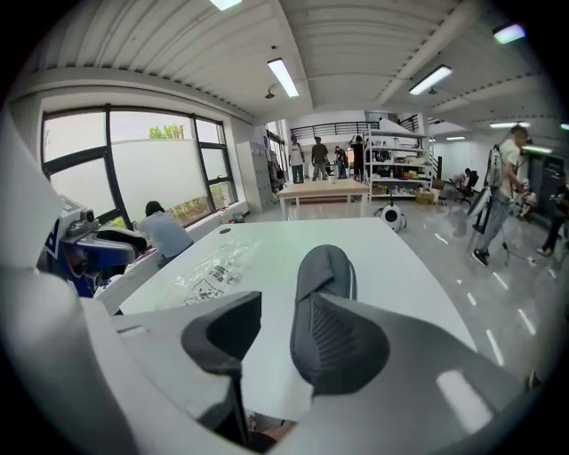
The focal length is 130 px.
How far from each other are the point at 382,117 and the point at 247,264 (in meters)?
8.22

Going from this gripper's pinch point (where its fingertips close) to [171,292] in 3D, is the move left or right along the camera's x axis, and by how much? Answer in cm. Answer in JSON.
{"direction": "left", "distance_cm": 29.9}

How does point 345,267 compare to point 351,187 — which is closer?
point 345,267

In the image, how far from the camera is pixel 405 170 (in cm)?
283.4

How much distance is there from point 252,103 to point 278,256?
4.07 m

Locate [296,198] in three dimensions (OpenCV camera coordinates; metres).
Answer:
(0.177, -0.485, 2.296)

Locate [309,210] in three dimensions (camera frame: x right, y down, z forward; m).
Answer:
(0.589, -0.409, 3.311)

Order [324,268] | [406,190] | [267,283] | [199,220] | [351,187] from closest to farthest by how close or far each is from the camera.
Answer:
[324,268], [267,283], [351,187], [199,220], [406,190]

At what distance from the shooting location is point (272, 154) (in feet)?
14.11

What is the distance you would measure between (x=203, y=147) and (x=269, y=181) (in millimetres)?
2060

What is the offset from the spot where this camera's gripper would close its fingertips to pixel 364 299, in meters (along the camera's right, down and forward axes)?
(0.156, 0.087, 0.108)

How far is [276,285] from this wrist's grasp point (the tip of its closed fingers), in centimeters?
19.3

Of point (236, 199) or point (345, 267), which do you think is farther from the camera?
point (236, 199)

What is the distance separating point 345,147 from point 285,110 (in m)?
2.97

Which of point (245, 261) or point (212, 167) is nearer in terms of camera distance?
point (245, 261)

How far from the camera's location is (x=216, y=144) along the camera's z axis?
2725 millimetres

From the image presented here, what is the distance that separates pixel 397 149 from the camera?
2686 mm

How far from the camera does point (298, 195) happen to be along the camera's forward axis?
1472 millimetres

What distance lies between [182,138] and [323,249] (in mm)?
3163

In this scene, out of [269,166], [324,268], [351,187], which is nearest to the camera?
[324,268]

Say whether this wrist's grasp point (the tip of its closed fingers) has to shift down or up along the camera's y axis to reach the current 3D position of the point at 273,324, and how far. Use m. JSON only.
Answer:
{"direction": "down", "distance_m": 0.115}

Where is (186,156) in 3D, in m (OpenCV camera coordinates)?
(-1.931, -1.346, 2.057)

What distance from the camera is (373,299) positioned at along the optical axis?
209 mm

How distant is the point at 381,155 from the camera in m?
3.23

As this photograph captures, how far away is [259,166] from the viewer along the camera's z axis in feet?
10.87

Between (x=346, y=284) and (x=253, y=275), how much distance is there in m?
0.21

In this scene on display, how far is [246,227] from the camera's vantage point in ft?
2.06
